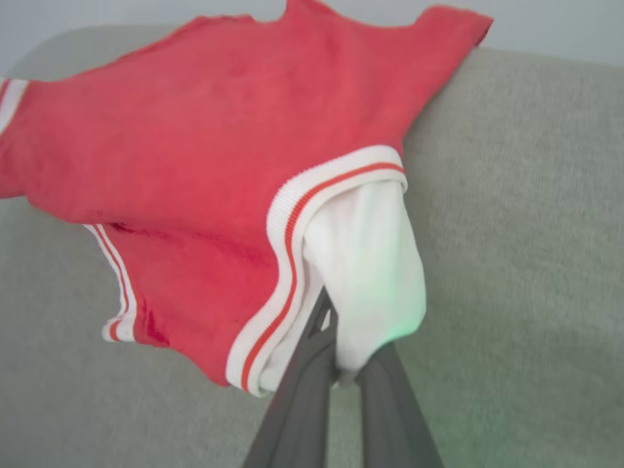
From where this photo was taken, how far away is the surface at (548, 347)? 14.5 centimeters
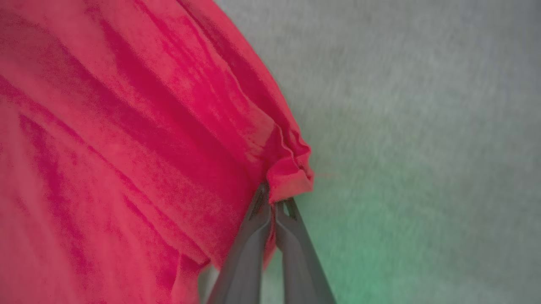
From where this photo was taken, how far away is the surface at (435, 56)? 9.2 centimeters
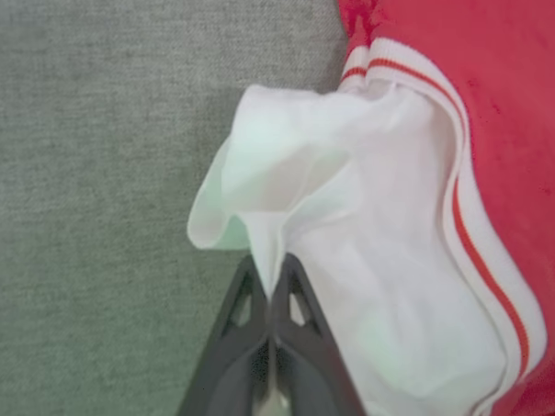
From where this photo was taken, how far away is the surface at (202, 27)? 14.0 centimeters
